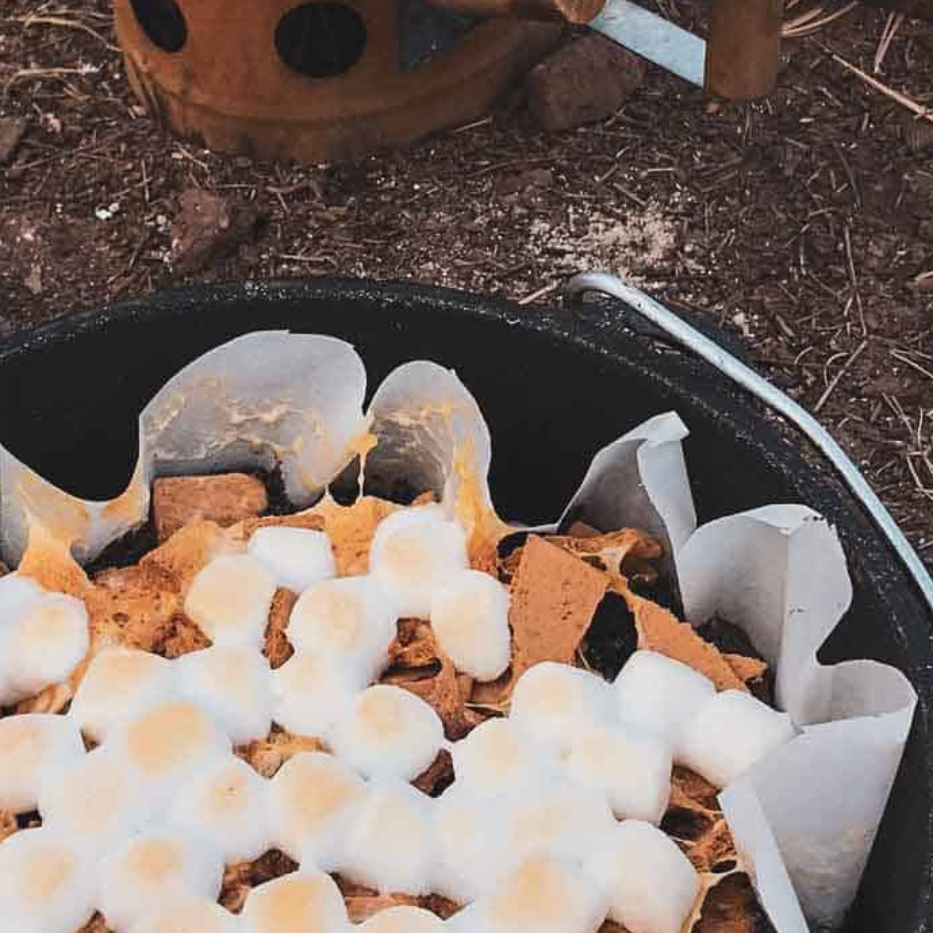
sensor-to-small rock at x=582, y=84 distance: 37.4in
